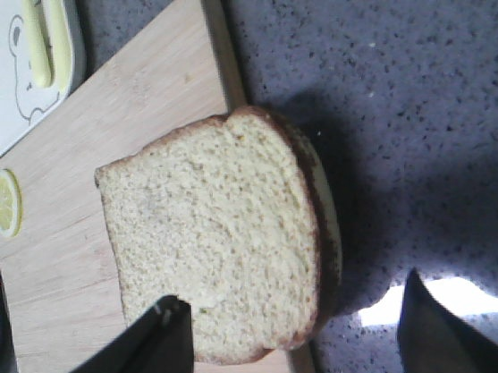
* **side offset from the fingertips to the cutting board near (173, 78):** 6.3 centimetres left
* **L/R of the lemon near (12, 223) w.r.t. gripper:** Left
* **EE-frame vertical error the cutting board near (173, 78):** 5.1 centimetres up
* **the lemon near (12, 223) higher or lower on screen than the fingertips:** Higher
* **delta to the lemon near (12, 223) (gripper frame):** 23.2 centimetres left / 7.5 centimetres down / 24.4 centimetres forward
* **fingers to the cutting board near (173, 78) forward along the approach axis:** 14.7 centimetres
